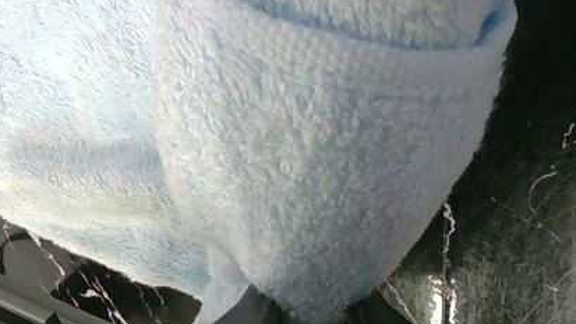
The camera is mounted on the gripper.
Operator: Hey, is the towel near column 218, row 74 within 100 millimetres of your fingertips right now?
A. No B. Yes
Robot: B. Yes
